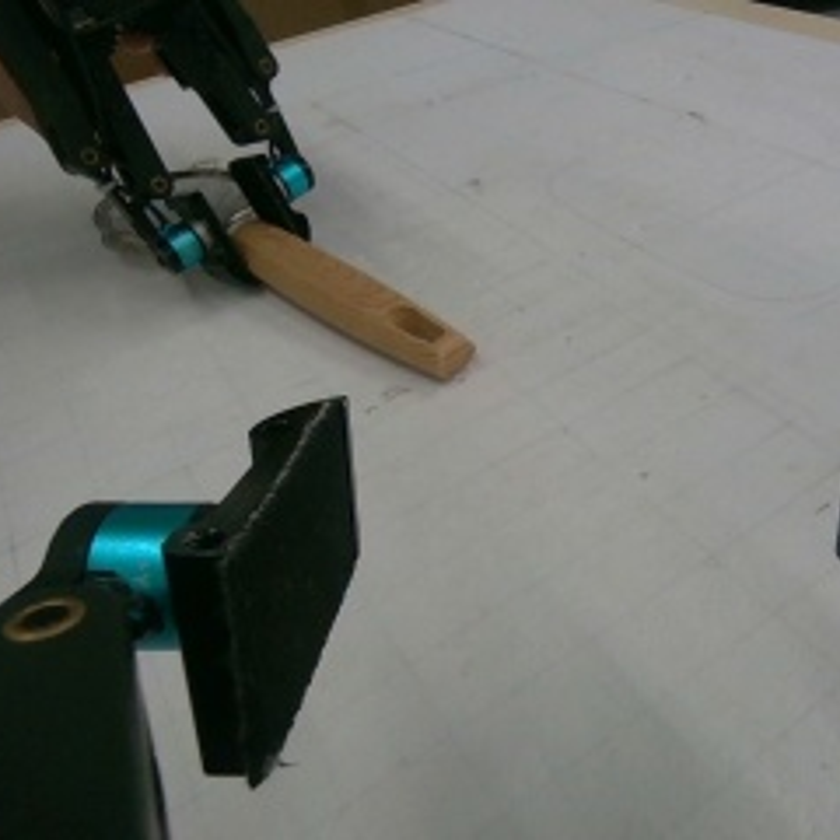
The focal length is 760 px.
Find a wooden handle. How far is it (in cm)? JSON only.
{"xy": [327, 288], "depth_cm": 25.9}
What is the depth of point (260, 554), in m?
0.07
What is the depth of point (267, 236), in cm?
28.3
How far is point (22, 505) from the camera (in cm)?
21.8
